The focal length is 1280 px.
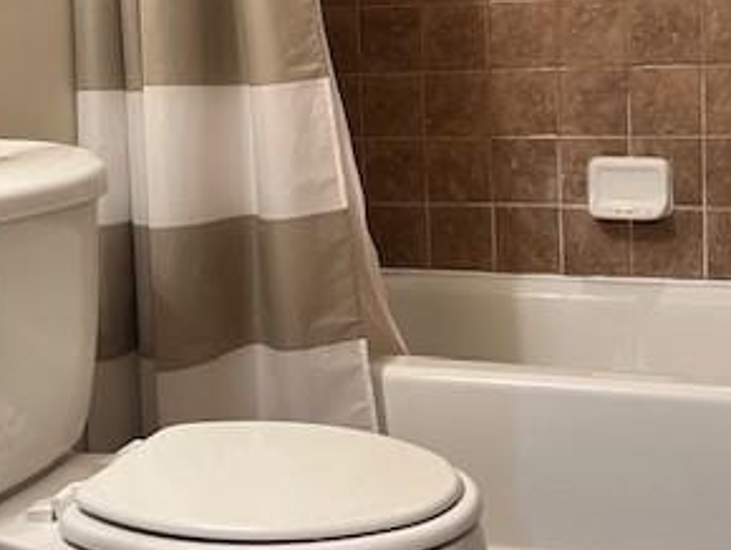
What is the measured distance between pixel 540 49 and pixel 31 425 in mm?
1493

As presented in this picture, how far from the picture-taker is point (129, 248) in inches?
83.7

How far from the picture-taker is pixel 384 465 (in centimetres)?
141

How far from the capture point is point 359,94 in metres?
2.79

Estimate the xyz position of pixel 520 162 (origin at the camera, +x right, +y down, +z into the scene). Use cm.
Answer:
(33, -24, 268)

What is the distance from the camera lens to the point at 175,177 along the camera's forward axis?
1.99 m

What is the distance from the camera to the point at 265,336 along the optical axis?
2088mm

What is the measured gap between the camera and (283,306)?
204cm

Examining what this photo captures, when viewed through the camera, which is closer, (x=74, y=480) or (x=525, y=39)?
(x=74, y=480)

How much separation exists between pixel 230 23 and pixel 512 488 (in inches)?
34.7

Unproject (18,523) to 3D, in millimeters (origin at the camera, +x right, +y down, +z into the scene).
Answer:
(-374, 266, 1431)

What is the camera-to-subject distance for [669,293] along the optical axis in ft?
8.53

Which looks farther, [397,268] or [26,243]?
[397,268]

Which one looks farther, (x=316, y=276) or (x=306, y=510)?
(x=316, y=276)

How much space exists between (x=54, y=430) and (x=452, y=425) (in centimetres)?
79

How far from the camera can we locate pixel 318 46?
199cm

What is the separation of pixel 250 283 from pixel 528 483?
555 millimetres

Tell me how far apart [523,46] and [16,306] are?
1.50 meters

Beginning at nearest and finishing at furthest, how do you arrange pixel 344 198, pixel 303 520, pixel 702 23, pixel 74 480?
pixel 303 520
pixel 74 480
pixel 344 198
pixel 702 23

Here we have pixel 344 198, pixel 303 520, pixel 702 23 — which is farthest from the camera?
pixel 702 23

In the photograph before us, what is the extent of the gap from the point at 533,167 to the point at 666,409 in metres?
0.81

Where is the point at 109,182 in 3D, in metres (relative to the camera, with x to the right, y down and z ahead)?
(-0.41, -0.15, 2.07)

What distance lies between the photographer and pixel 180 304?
204 cm
